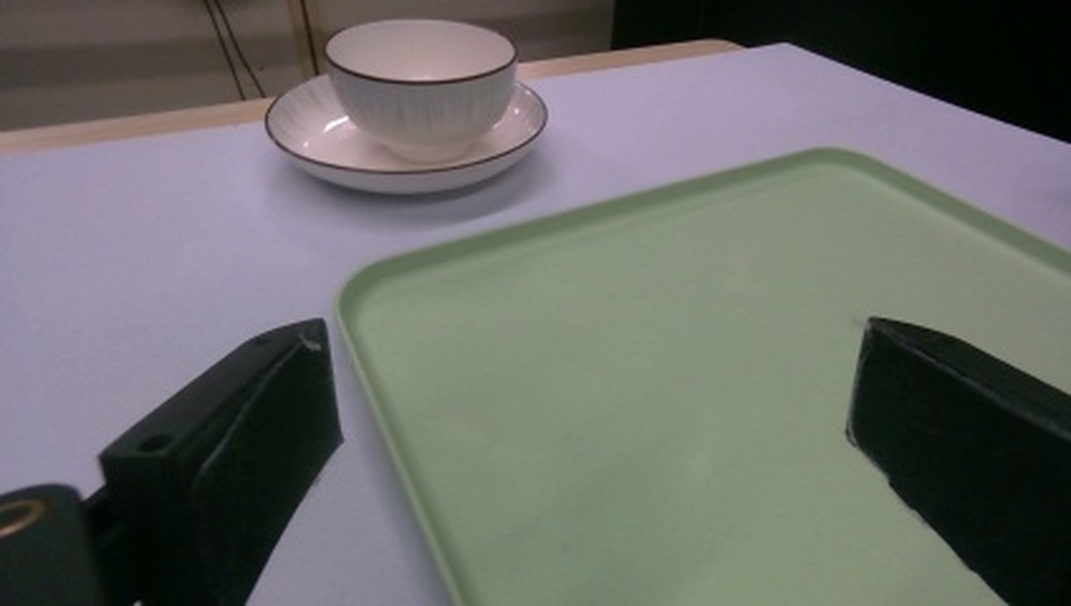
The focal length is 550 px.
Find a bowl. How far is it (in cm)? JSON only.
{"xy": [430, 54], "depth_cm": 37.2}
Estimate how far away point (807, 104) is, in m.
0.492
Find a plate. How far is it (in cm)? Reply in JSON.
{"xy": [314, 132], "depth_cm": 37.2}
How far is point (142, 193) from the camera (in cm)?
31.7
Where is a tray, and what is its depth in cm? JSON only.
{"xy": [604, 352], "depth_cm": 24.1}
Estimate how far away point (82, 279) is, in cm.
25.8
